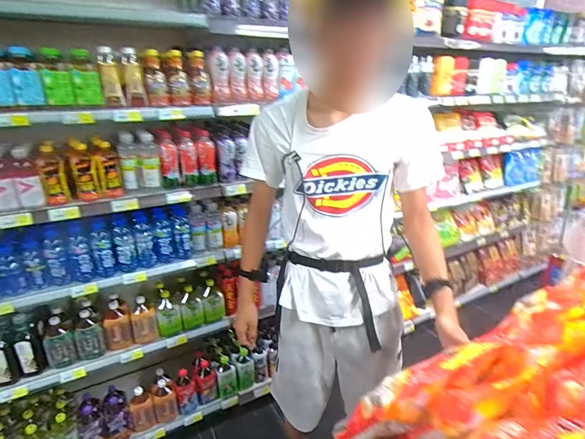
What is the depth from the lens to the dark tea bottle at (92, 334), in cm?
140.2
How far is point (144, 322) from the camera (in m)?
1.46
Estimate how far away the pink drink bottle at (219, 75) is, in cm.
135.5
